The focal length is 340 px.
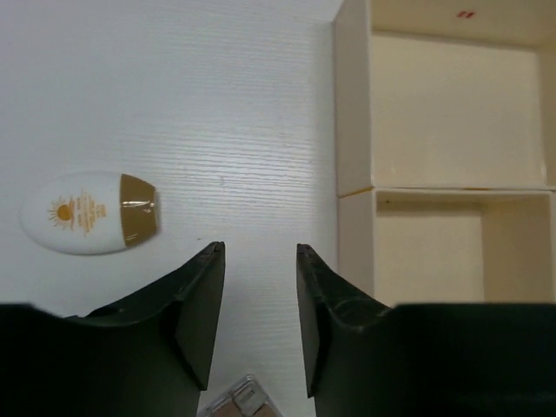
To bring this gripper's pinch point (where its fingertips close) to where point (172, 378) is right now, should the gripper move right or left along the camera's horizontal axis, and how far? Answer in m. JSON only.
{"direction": "left", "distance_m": 0.020}

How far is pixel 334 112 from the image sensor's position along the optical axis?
308mm

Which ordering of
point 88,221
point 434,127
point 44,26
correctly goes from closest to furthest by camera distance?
1. point 88,221
2. point 44,26
3. point 434,127

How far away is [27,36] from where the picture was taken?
26.9 cm

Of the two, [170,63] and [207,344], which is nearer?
[207,344]

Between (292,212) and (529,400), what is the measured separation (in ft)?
0.879

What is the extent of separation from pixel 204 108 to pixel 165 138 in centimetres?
4.2

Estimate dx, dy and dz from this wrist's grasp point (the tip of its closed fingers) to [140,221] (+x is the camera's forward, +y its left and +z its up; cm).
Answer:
(10.6, 9.3, 1.0)

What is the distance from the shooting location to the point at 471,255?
319 millimetres

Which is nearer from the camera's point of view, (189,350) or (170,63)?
(189,350)

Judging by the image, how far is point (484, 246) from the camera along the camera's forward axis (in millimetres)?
319

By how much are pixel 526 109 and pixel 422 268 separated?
19.7 cm

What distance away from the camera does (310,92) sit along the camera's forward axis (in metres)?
0.306

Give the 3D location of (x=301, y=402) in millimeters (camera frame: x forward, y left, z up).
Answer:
(288, -25, -162)

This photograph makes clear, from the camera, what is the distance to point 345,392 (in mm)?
69

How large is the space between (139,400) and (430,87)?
1.142 ft

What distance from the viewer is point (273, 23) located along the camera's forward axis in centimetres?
30.4

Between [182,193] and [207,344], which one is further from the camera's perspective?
[182,193]

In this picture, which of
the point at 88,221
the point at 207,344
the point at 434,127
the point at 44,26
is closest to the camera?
the point at 207,344

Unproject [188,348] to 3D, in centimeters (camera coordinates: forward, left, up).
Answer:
(9.9, 2.4, -4.0)

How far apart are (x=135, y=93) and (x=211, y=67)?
2.66 inches

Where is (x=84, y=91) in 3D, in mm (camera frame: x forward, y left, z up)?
(273, 151, 97)

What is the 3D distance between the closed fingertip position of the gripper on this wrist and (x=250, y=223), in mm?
141

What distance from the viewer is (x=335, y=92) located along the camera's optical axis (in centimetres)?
30.9

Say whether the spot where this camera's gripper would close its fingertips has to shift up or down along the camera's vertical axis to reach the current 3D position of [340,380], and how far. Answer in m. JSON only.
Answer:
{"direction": "down", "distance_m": 0.018}

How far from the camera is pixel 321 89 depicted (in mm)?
308

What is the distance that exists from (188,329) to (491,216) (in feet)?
1.022
